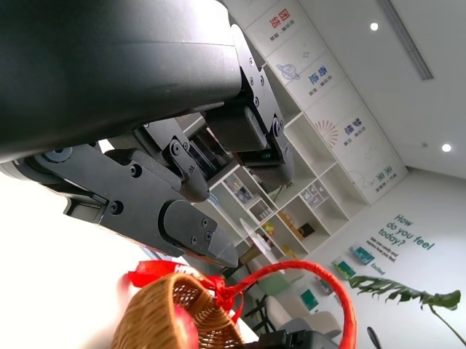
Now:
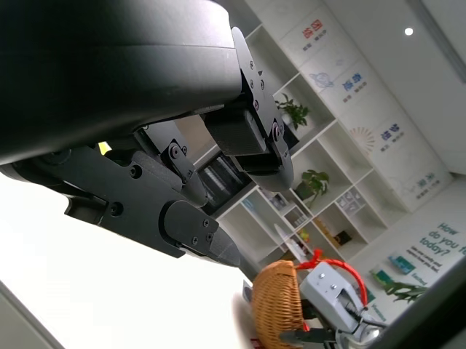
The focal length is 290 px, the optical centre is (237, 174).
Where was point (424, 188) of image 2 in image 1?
[382, 181]
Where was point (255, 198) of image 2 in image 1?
[219, 191]
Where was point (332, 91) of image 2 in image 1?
[298, 83]
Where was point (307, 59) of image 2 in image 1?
[274, 49]
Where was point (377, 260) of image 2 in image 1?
[339, 252]
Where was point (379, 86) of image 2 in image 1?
[344, 81]
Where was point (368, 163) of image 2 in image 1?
[331, 156]
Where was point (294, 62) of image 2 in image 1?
[261, 51]
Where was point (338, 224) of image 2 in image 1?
[302, 216]
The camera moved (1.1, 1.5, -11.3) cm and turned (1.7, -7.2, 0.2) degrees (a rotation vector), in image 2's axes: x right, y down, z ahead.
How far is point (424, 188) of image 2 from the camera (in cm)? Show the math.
Match in image 1: (382, 181)
Lens distortion: small
Without the rotation = (382, 181) rotated by (-1.7, 7.2, -0.2) degrees = (431, 190)
Shift in x = 431 - 424 = 7 px, too small to triangulate
Estimated depth ~ 353.8 cm
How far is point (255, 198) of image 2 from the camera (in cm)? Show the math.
Match in image 1: (219, 191)
Lens distortion: small
Without the rotation = (219, 191) rotated by (-1.7, 7.2, -0.2) degrees = (256, 200)
Shift in y = 200 - 198 = 2 px, too small to triangulate
Estimated depth ~ 370.7 cm
